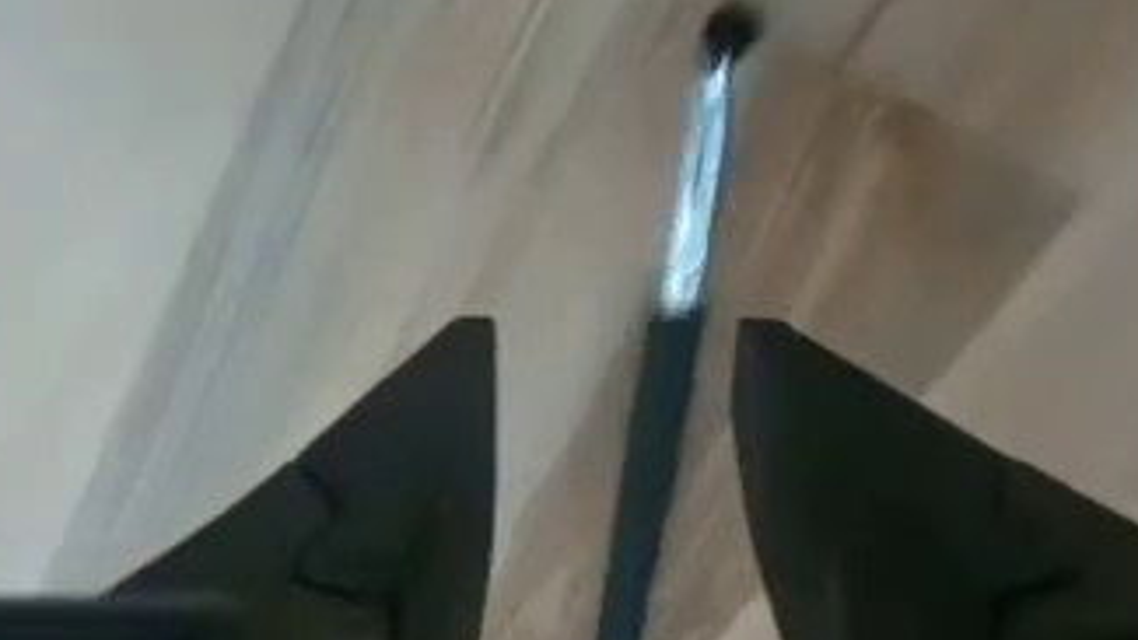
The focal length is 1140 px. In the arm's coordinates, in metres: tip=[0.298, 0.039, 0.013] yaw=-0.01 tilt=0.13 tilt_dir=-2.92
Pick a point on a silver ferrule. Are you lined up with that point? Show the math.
Silver ferrule: at (702, 180)
Where the gripper would land: (634, 261)
Gap right in the image ≈ 0.008 m
Gap up in the image ≈ 0.011 m
Image right, in the arm's axes = (cos(yaw), sin(yaw)) = (cos(-0.01), sin(-0.01)) = (1.000, -0.010)
Image up, in the arm's axes = (-sin(yaw), cos(yaw)) = (0.010, 1.000)
Move = gap right × image right + gap up × image up = 0.008 × (1.000, -0.010) + 0.011 × (0.010, 1.000) = (0.008, 0.011) m
Goal = tip + move = (0.298, 0.039) + (0.008, 0.011) = (0.306, 0.050) m
Length of the move = √(0.008² + 0.011²) = 0.014 m
Lined up (within 0.02 m)? 0.014 < 0.02, so yes
